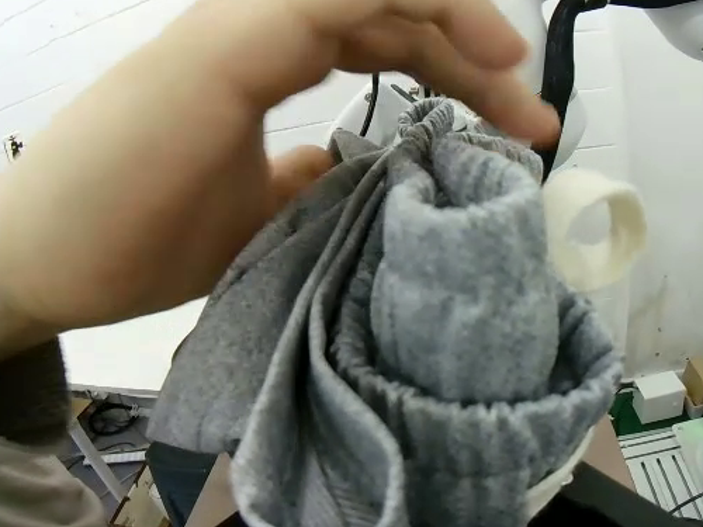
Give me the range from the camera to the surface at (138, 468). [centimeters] approx. 172.5cm
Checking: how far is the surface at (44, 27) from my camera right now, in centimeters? approx. 158.3cm
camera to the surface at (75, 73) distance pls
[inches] approx. 64.9in
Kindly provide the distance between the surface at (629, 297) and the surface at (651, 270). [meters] approx. 0.127m
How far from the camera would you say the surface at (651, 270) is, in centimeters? approx. 157.9cm
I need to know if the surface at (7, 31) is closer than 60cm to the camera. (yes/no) no
